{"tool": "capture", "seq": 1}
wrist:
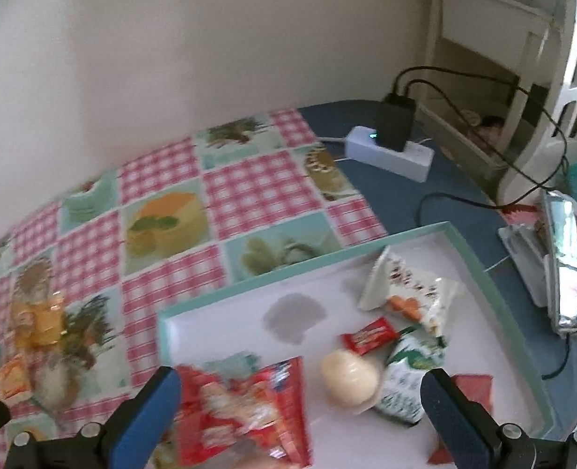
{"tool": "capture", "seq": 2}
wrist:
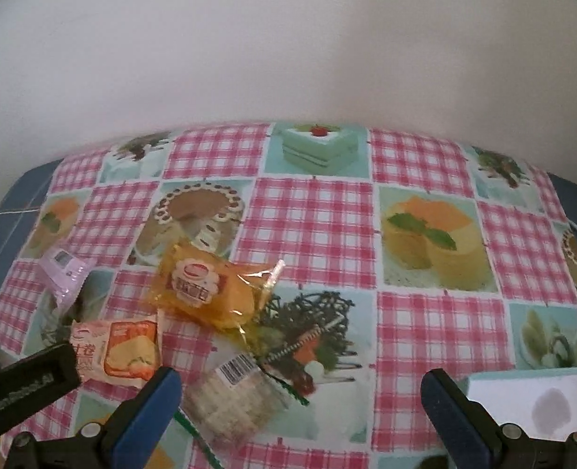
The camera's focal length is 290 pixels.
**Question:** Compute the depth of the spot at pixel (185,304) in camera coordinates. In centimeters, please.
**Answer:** 19.4 cm

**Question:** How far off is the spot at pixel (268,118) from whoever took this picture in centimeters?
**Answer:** 37.9 cm

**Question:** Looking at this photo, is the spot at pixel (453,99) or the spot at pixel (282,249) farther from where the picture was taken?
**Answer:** the spot at pixel (453,99)

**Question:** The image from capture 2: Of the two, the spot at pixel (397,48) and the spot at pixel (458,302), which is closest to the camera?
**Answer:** the spot at pixel (458,302)

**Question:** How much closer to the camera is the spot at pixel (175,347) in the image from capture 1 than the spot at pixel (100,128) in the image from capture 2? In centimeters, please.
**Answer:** 19.2 cm

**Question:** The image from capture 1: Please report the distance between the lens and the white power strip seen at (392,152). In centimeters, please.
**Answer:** 34.8 cm

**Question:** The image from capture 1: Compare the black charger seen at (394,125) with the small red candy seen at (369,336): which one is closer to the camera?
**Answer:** the small red candy

